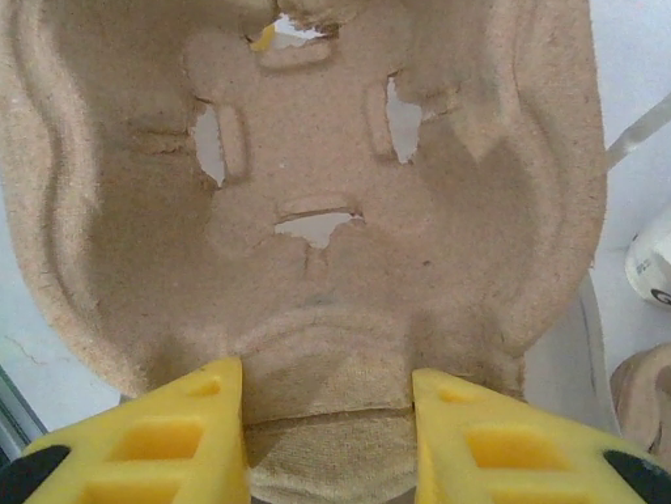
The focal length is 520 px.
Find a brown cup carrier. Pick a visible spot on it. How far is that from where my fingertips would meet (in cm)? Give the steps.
Where the fingertips would meet: at (334, 392), depth ≈ 9.4 cm
Brown cup carrier: at (127, 4), depth ≈ 10.1 cm
Ahead = object depth − fingertip depth = 10.1 − 9.4 = 0.7 cm
Right of the fingertips ≈ -4.1 cm
Down from the fingertips ≈ -7.4 cm
Total distance = √(ahead² + right² + down²) = √(0.7² + (-4.1)² + (-7.4)²) = 8.5 cm
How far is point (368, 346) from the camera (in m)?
0.089
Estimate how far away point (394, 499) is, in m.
0.090
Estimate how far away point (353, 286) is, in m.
0.102
